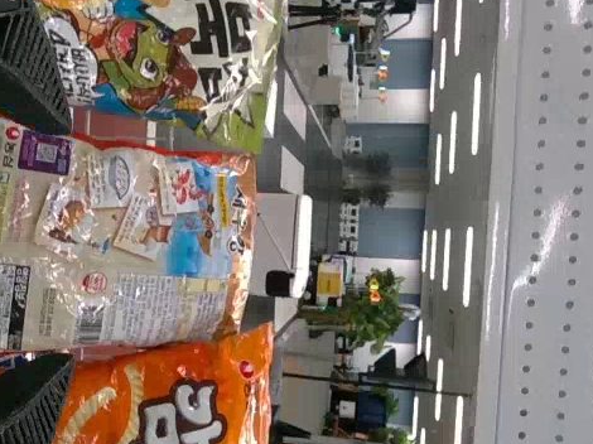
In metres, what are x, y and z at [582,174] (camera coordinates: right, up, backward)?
(0.206, 0.034, -0.373)

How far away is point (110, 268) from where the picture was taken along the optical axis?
335 millimetres

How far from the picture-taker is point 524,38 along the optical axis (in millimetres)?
380

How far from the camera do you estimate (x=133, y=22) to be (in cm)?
30.9

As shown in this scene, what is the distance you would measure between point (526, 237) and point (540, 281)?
0.034m

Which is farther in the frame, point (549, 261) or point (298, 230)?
point (298, 230)

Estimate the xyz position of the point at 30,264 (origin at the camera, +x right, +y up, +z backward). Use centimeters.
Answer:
(-17.0, -2.7, -30.5)

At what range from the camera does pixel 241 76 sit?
37.6 cm

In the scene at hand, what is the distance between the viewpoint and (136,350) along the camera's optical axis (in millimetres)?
374

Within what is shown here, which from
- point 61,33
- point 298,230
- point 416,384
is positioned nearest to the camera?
point 61,33

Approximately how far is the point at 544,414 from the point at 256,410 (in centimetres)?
21.7

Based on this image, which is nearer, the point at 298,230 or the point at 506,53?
the point at 506,53

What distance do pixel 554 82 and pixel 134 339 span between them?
0.361 m

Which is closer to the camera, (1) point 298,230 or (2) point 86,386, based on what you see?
(2) point 86,386

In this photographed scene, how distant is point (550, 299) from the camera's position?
1.215 feet

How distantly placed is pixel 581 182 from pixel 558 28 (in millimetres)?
114

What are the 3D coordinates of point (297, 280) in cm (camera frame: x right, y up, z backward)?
(0.0, -40.2, -338.0)

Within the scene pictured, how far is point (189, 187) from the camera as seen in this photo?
1.212ft

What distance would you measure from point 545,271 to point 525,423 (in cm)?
11.2

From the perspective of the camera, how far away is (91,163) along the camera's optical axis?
12.42 inches

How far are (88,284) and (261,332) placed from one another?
0.508 feet

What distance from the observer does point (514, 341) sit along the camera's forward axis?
372 mm

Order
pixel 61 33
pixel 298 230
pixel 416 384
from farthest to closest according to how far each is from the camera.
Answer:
pixel 416 384
pixel 298 230
pixel 61 33
